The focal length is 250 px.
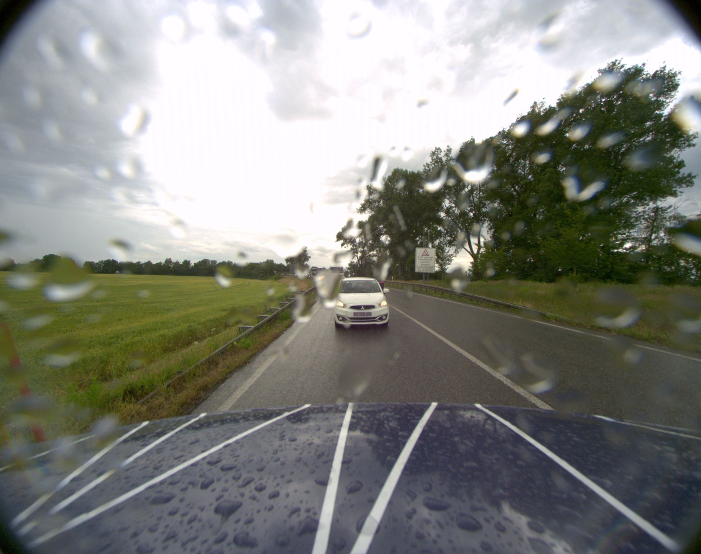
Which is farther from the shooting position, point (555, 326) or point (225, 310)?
point (225, 310)

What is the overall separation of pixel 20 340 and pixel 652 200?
5199cm

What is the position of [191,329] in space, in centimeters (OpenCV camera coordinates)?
(-623, 195, 958)

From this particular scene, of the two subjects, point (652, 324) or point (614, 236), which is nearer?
point (652, 324)

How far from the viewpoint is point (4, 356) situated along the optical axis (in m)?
7.25

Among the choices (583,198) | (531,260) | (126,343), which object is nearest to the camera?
(126,343)

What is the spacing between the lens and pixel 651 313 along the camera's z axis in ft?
32.7

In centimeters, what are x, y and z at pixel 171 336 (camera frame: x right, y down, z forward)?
(-621, 194, 845)

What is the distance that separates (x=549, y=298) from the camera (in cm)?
1518

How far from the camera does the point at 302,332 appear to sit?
737cm

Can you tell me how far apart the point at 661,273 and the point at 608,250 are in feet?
16.2

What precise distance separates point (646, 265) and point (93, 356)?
44.4 meters

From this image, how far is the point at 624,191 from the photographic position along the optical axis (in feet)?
94.6

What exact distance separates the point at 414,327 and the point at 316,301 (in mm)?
9111

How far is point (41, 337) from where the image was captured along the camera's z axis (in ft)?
30.4

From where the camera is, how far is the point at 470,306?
41.2 feet

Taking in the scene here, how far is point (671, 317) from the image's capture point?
917 centimetres

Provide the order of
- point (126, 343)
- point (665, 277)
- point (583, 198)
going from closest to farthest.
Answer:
point (126, 343) < point (665, 277) < point (583, 198)

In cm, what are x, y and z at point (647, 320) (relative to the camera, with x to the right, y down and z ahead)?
(1039, 144, 865)

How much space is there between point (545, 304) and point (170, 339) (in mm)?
18074

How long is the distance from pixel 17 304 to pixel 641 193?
6137 cm

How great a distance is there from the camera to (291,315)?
378 inches

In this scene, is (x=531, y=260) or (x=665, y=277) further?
(x=531, y=260)
